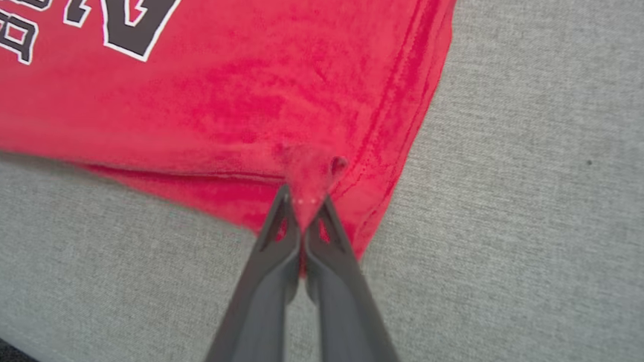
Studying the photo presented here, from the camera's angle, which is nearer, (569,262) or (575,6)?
(569,262)

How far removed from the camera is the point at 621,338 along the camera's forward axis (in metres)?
0.141

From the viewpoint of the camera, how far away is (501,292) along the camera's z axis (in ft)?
0.487

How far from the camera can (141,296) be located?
172 mm

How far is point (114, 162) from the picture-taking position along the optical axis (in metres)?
0.172

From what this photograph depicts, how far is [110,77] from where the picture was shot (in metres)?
0.187

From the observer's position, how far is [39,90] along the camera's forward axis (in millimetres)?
193

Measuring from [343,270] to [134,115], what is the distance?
0.154 meters

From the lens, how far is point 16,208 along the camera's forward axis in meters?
0.190

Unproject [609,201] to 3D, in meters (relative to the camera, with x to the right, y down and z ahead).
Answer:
(0.111, 0.008, 0.150)

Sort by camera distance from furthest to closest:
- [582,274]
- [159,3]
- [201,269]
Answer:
[159,3] → [201,269] → [582,274]

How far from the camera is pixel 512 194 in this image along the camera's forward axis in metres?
0.155

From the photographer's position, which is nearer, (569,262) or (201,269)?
(569,262)

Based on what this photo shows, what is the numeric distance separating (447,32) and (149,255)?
0.177 m

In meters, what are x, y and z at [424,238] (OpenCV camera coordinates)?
(0.042, 0.024, 0.156)

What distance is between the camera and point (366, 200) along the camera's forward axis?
0.155 metres

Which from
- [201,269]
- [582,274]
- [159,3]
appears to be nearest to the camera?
[582,274]

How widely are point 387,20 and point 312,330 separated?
0.146m

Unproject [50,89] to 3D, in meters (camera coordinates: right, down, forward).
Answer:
(-0.157, -0.052, 0.192)

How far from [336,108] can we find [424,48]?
50mm

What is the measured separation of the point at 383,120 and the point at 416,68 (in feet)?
0.098

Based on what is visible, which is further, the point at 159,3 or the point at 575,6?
the point at 159,3

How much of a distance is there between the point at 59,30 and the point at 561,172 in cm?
27.7
